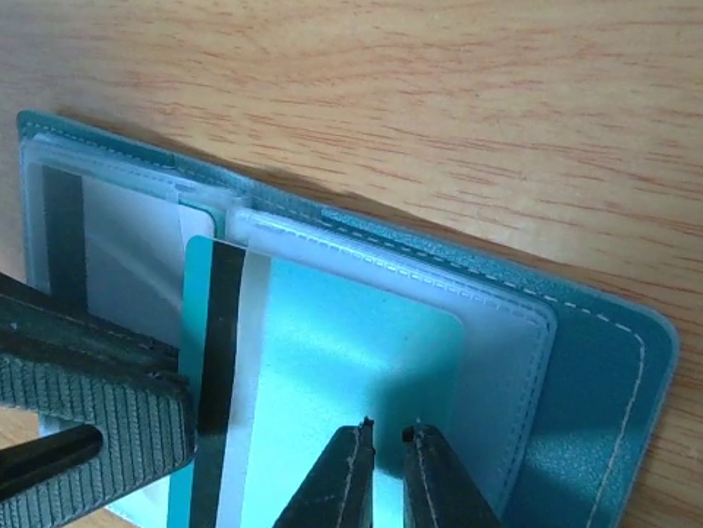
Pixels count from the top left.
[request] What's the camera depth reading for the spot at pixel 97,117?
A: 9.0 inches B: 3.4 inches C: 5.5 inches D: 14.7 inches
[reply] C: 5.5 inches
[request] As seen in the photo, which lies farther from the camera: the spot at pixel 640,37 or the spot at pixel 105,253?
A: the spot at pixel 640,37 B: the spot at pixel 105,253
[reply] B: the spot at pixel 105,253
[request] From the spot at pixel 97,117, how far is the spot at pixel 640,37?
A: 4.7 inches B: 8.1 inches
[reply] A: 4.7 inches
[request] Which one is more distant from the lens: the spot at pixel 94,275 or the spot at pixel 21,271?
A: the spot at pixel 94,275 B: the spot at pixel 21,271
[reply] B: the spot at pixel 21,271
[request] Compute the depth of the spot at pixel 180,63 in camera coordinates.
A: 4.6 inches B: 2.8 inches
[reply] A: 4.6 inches
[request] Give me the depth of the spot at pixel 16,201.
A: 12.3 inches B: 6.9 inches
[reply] B: 6.9 inches
